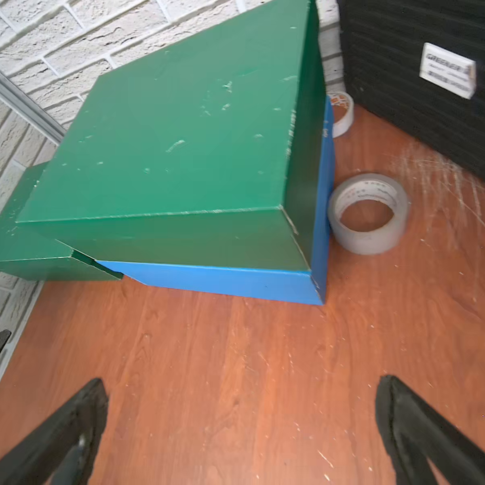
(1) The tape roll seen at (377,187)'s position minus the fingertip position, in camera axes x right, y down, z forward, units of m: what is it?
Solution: [0.184, -0.119, 0.288]
